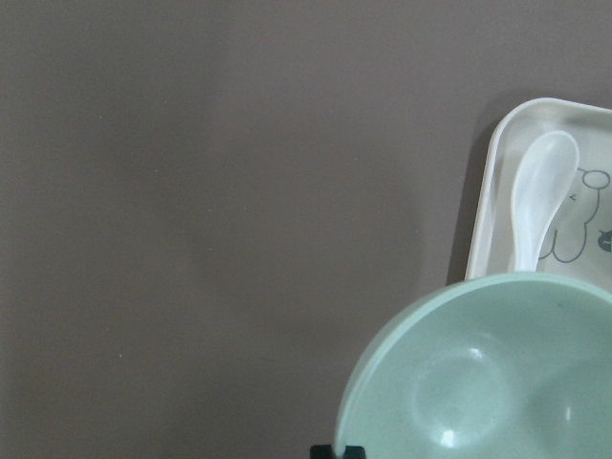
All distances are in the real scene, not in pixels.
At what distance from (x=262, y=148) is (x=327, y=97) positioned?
2.00 inches

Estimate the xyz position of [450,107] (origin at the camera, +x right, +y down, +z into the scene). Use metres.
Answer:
(0.090, -0.078, 0.279)

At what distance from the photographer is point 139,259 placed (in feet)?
0.888

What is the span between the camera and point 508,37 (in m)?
0.278

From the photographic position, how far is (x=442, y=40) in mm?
275

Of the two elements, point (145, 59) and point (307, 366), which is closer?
point (145, 59)

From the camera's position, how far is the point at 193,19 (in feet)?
0.859

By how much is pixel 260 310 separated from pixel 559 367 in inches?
6.45

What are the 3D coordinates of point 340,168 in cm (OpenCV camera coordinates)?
(2.1, -3.9, 27.6)

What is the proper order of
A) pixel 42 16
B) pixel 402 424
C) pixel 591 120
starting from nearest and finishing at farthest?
pixel 402 424, pixel 42 16, pixel 591 120

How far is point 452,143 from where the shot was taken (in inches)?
11.05

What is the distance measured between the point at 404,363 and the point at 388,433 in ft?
0.100

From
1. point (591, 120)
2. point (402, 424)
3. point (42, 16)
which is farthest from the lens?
point (591, 120)

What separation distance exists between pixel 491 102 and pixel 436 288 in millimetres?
123

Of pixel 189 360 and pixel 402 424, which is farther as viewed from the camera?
pixel 189 360

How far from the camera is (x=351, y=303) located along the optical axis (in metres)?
0.284

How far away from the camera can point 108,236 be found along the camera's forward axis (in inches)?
10.55

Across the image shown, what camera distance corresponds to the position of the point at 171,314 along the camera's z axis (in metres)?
0.275

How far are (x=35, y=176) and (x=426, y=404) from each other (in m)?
0.248

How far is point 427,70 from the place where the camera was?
0.275 metres

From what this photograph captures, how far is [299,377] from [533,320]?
5.90 inches

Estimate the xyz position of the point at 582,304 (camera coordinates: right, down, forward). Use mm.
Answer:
(111, 29, 179)
